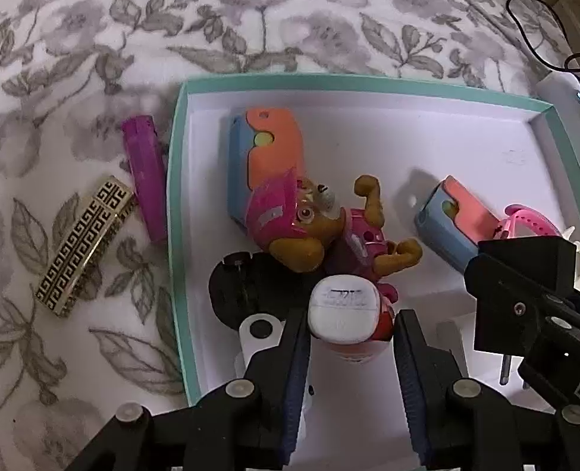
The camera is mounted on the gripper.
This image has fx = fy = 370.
1. Tell me the distance between pixel (481, 222) and pixel (125, 310). Report lengths in centimeters. Just the number.
21.0
2. Pixel (481, 222) is how far from the camera? Report lengths in centimeters. Just the number.
19.8
3. I want to know how far pixel (200, 38) is from pixel (196, 335). Report lengths in centimeters. Just the number.
20.2
